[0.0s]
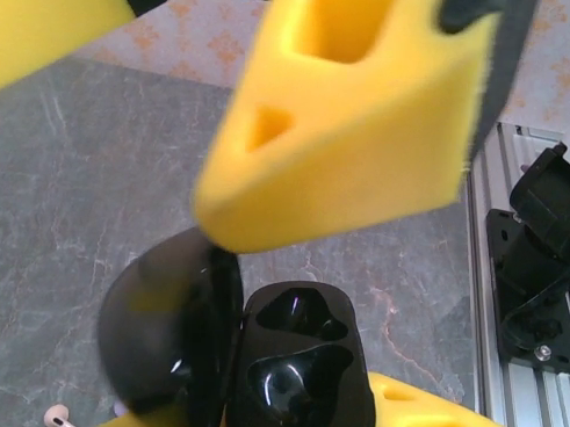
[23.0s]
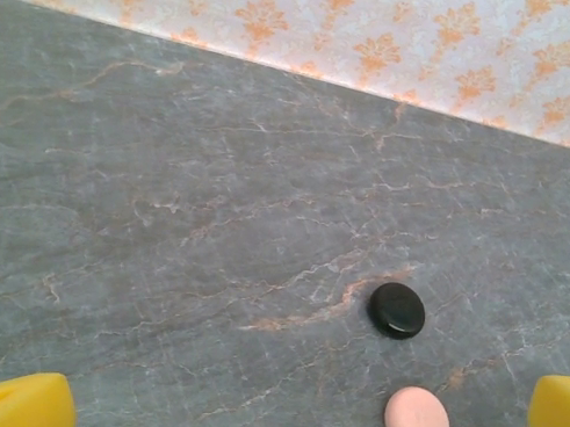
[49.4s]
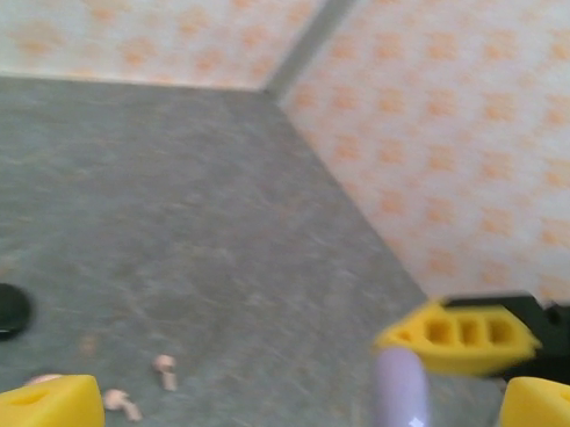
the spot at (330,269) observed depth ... 67.5 cm.
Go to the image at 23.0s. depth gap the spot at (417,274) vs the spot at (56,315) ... 11.9 cm.
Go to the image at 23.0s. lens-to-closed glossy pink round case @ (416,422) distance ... 31.9 cm.
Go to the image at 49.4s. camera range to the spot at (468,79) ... 74.6 cm.
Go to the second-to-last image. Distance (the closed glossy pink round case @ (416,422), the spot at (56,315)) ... 26.1 cm.
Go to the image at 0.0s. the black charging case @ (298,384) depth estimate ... 6.6 cm.
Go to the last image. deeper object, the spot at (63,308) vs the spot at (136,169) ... The spot at (136,169).
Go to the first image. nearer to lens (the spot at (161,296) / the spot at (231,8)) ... The spot at (161,296).
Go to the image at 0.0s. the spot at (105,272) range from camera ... 43.3 cm.
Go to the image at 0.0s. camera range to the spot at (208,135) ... 60.5 cm.
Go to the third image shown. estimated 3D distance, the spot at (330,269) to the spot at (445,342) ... 48.4 cm.
